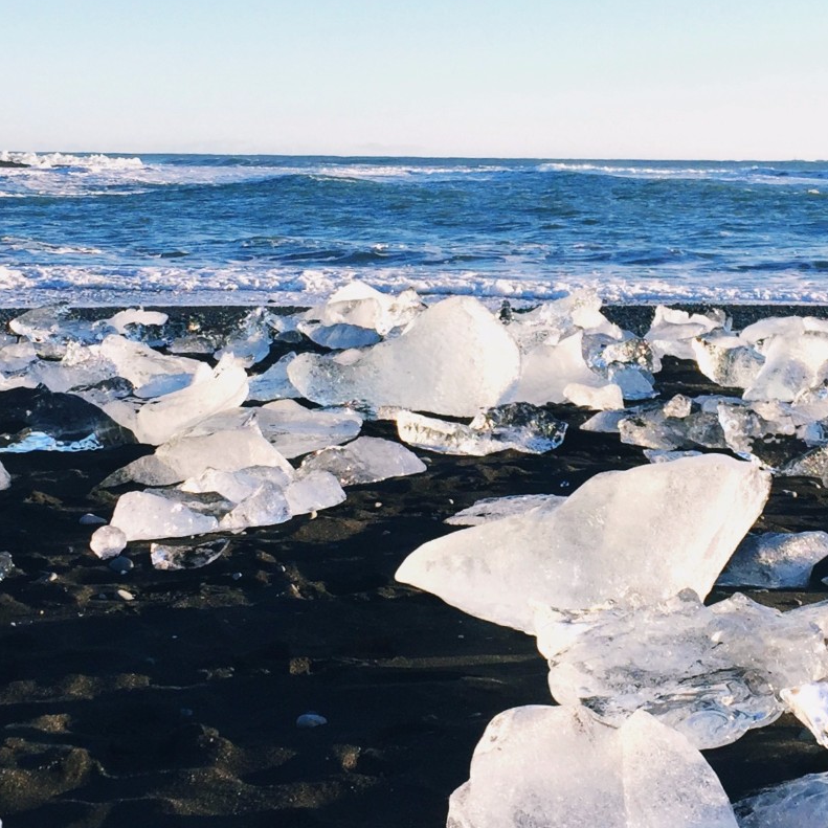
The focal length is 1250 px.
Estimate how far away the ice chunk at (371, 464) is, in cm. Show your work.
Edge pixels: (303, 470), (408, 448)
True size ≈ 27.1 cm
Size in pixels = √((408 − 303)² + (470 − 448)²) = 107 px
Depth = focal length × true size ÷ size in pixels = 1250 × 27.1 ÷ 107 = 316.6 cm
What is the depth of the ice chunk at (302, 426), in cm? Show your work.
Edge pixels: (253, 417), (360, 432)
True size ≈ 29.3 cm
Size in pixels = √((360 − 253)² + (432 − 417)²) = 108 px
Depth = focal length × true size ÷ size in pixels = 1250 × 29.3 ÷ 108 = 339.1 cm
